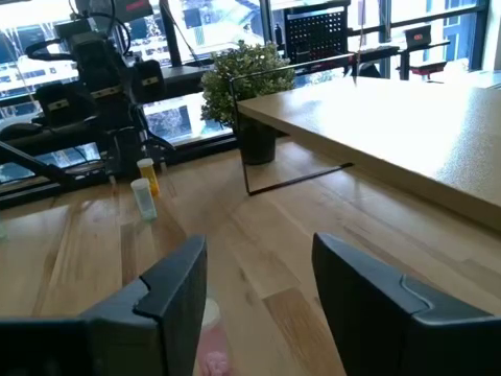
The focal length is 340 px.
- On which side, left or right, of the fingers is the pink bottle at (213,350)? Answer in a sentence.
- The side of the gripper that the pink bottle at (213,350) is on is the left.
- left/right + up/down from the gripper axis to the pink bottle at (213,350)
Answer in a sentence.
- To line the gripper up with the pink bottle at (213,350) in its own frame, it should move 1.1 inches to the left and 6.8 inches down.
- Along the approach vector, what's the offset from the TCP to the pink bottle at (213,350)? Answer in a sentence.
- To be level with the pink bottle at (213,350), the gripper must still advance 4.9 inches.
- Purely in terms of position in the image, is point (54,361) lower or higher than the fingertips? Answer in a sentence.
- In the image, point (54,361) appears lower than the fingertips.
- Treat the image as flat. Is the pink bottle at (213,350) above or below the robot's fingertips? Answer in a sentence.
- In the image, the pink bottle at (213,350) is below the robot's fingertips.
